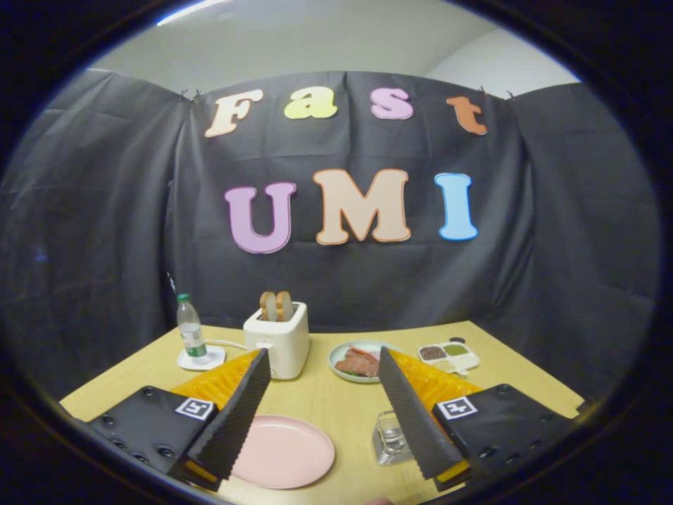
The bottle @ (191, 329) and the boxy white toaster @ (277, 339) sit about 24.2 centimetres from each other.
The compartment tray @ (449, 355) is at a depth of 51.0 centimetres.
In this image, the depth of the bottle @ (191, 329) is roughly 46.4 centimetres.
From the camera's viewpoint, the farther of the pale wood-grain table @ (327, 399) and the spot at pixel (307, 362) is the spot at pixel (307, 362).
